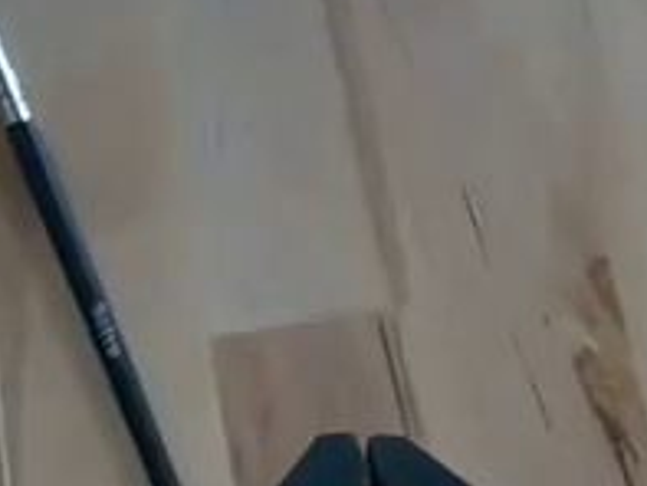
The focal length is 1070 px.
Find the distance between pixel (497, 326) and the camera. about 229 millimetres
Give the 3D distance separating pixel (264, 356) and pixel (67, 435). about 43 millimetres
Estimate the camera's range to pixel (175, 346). about 221 millimetres
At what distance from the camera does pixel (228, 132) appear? about 236 millimetres
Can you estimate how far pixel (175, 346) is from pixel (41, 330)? about 28 millimetres
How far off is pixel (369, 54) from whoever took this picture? about 245 millimetres
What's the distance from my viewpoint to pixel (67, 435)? about 214 millimetres
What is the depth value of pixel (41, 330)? about 219 millimetres
